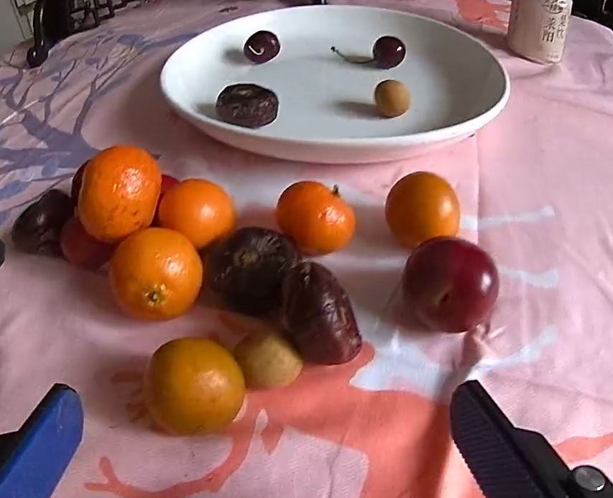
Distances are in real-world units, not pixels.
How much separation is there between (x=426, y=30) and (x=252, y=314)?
0.314 meters

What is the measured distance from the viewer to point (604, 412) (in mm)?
147

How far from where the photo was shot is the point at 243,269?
186 millimetres

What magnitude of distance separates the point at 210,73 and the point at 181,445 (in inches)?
11.50

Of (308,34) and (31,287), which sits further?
(308,34)

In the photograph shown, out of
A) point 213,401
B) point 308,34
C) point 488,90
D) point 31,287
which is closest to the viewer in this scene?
point 213,401

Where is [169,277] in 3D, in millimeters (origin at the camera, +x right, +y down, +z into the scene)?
(-55, 11, 172)

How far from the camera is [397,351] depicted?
17.8 centimetres

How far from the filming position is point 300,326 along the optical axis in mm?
154

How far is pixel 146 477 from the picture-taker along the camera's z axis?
14.0 cm

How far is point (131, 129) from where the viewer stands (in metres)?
0.305

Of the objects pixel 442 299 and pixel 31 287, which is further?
pixel 31 287

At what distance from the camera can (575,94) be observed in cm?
31.4

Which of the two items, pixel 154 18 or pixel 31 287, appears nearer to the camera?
pixel 31 287

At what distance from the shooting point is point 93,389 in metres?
0.165

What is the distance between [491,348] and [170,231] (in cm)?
14.6

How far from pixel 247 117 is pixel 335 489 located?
0.215 meters

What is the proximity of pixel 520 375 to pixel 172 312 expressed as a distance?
14.8 centimetres

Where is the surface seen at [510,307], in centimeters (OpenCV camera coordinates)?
(9.4, 2.6, 18.7)

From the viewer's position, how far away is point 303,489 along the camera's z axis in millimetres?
139

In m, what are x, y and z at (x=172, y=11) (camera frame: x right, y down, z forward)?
(-0.181, -0.335, 0.535)

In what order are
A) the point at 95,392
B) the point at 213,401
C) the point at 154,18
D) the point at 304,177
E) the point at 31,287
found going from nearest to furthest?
the point at 213,401 → the point at 95,392 → the point at 31,287 → the point at 304,177 → the point at 154,18

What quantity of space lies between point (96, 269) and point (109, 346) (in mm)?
51
